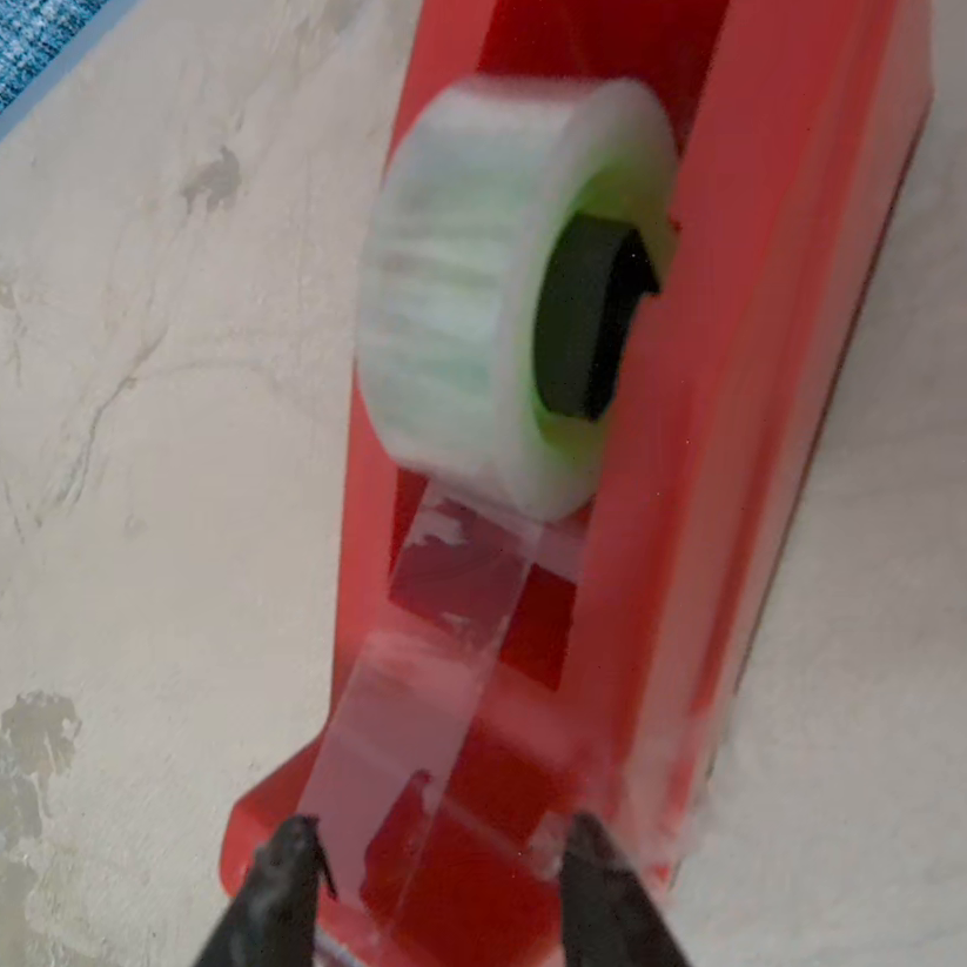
Does dragging the red tape dispenser rightward take it away from the middle of the image?
Answer: yes
Does the left side of the frame lie nearer to the red tape dispenser than the right side does?
Answer: no
